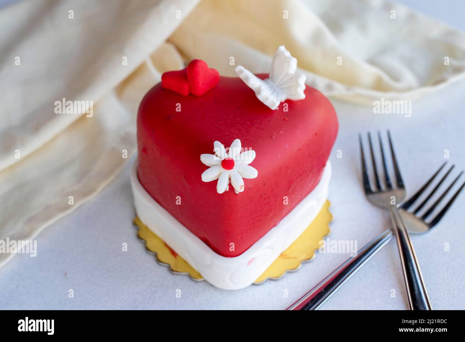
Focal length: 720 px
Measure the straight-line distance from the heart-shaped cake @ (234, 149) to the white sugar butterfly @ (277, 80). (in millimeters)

50 mm

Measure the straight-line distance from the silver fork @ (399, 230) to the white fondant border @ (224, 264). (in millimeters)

99 mm

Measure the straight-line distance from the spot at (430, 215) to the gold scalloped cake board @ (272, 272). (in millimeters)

92 mm

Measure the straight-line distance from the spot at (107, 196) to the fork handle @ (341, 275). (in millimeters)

135 mm

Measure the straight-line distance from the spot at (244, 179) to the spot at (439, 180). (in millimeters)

140 mm

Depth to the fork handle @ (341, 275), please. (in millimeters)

350 mm

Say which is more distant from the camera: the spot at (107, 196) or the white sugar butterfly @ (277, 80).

the spot at (107, 196)

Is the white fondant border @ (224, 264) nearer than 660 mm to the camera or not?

yes

